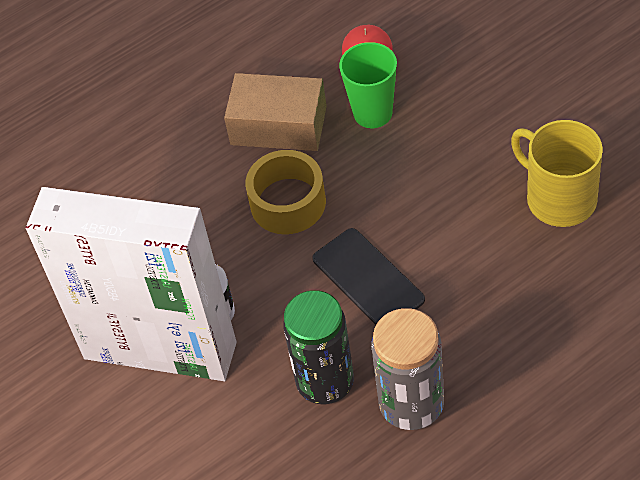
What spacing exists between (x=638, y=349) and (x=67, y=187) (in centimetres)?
75.1

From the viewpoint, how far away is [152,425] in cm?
175.2

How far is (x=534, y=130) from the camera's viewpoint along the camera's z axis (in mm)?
1940

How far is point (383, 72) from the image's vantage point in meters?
1.947

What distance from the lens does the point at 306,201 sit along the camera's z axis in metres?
1.851

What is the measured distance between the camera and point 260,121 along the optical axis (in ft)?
6.296

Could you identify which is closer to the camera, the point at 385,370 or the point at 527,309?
the point at 385,370

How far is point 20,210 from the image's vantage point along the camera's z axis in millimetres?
1944

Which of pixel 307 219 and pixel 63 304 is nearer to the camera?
pixel 63 304

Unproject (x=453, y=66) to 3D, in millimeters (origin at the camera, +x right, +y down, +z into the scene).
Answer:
(177, -230, 2012)

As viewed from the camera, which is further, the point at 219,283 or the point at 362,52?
the point at 362,52

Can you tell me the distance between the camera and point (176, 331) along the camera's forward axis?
1698 mm

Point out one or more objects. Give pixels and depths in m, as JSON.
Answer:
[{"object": "mug", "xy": [563, 158], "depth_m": 1.875}, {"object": "box", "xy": [276, 111], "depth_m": 1.922}]

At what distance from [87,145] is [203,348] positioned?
410 millimetres

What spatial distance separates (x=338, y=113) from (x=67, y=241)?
0.521 m

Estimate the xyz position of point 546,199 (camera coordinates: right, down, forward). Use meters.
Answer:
(0.272, -0.049, 1.818)

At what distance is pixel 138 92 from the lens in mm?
2037

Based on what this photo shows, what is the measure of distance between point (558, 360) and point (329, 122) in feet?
1.492
